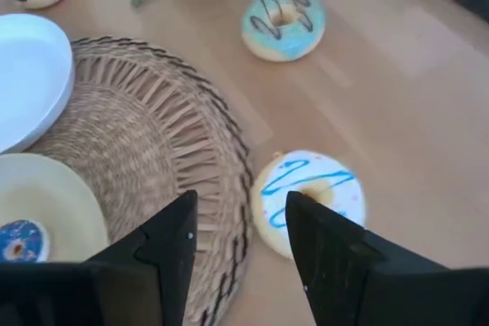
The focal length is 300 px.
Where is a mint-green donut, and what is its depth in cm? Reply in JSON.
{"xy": [282, 26], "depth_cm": 28.2}
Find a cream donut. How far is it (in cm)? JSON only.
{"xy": [342, 194], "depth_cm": 21.0}
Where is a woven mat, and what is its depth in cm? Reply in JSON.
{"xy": [160, 144], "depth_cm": 27.5}
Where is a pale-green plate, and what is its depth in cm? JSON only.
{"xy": [62, 196], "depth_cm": 25.3}
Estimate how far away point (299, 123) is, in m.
0.27
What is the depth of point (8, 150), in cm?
26.6
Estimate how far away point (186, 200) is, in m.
0.09
